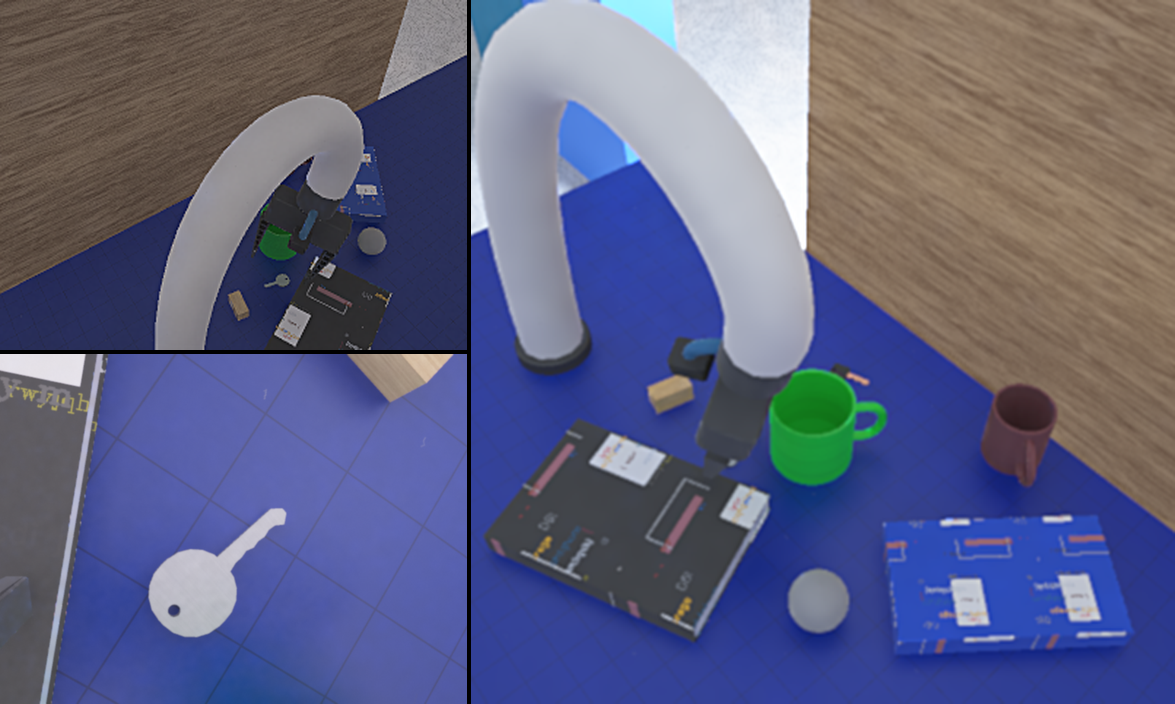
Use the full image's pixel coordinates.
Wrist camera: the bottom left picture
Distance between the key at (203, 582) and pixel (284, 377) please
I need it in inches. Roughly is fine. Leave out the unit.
3

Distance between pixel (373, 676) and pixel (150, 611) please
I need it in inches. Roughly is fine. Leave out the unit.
3

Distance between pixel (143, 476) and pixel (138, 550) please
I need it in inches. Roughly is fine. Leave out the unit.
1

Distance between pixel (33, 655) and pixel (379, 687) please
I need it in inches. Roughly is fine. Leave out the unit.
4

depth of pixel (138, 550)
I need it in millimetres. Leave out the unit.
164

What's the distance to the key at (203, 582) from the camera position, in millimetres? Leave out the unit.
164

